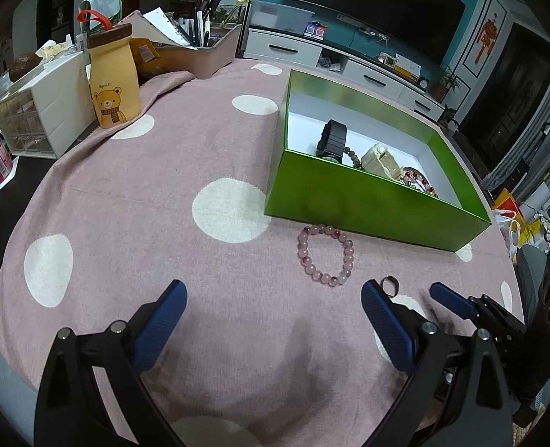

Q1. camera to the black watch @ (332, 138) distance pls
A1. Looks like 21 cm.

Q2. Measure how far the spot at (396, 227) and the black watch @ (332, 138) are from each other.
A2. I'd say 11 cm.

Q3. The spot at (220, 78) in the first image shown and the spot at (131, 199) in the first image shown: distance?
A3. They're about 31 cm apart.

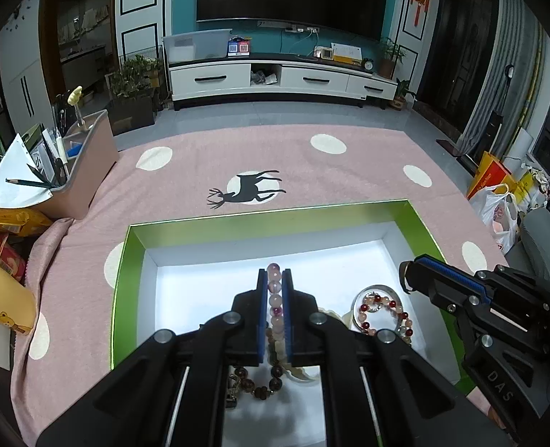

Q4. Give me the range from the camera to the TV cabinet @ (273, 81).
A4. That's 149 cm.

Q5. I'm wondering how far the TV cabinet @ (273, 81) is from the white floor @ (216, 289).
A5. About 176 cm, straight-line.

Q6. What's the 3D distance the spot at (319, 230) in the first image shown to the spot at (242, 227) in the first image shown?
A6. Looks like 7 cm.

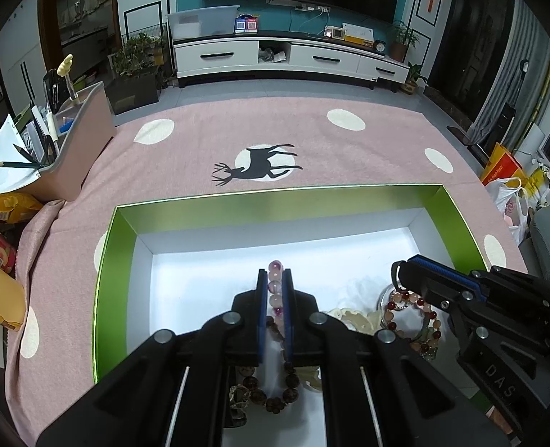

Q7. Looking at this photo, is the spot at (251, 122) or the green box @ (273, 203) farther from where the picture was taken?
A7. The spot at (251, 122) is the more distant one.

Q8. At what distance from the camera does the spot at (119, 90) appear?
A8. 101 cm from the camera.

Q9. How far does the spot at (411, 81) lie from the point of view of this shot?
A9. Estimated at 168 cm.

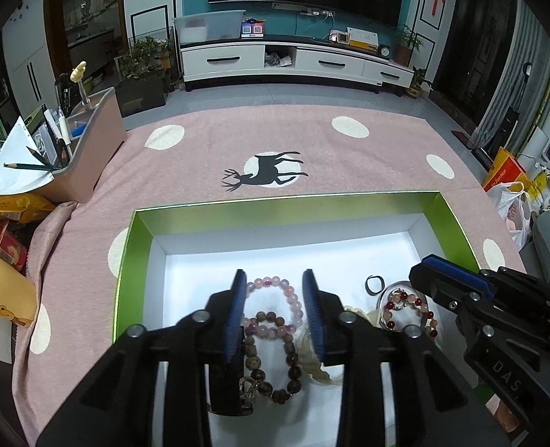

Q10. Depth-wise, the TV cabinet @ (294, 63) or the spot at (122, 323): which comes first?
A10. Looks like the spot at (122, 323).

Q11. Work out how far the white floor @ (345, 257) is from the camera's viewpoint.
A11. I'd estimate 21 cm.

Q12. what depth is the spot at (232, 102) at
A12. About 128 cm from the camera.

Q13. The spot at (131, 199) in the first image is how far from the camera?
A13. Its depth is about 17 cm.

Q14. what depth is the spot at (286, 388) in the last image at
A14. Depth: 14 cm.

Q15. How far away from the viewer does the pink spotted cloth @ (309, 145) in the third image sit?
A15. Its depth is about 29 cm.

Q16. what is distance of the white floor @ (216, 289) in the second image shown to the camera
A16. It's roughly 20 cm from the lens.

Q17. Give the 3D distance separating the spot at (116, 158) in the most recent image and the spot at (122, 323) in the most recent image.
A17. ~29 cm

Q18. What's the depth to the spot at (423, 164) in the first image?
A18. Estimated at 32 cm.

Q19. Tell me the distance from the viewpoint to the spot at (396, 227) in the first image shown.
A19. I'd estimate 20 cm.

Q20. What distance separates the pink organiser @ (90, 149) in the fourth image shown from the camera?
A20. Roughly 22 cm from the viewpoint.

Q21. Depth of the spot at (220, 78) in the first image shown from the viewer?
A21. The camera is 35 cm from the spot at (220, 78) in the first image shown.

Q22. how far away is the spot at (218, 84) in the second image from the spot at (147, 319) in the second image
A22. My estimate is 167 cm.

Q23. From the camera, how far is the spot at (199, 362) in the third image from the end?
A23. Looks like 6 cm.

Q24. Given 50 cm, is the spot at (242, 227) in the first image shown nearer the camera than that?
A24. Yes

